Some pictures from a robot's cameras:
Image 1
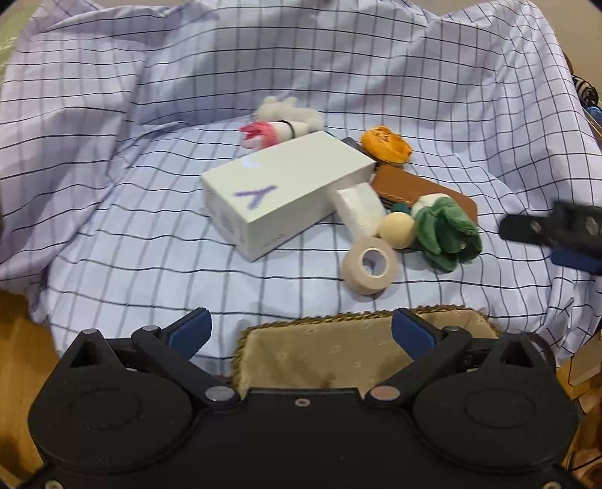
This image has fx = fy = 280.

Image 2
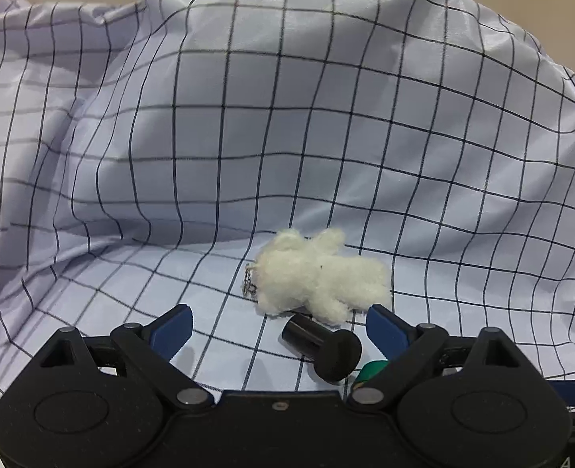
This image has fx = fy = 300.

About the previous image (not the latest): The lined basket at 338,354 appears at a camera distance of 9 in.
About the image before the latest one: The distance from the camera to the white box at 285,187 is 10 in.
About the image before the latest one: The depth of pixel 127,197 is 11 in.
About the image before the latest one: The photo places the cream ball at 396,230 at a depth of 10 in.
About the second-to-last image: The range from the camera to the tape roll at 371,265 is 10 in.
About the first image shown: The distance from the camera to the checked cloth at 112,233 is 10 in.
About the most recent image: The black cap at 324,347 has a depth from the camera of 7 in.
